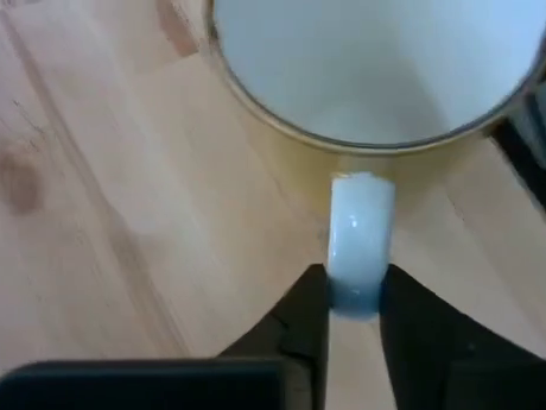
The longest visible dimension of the pale handle is 0.04 m.
From where the picture was taken, the pale handle is about 0.10 m away.
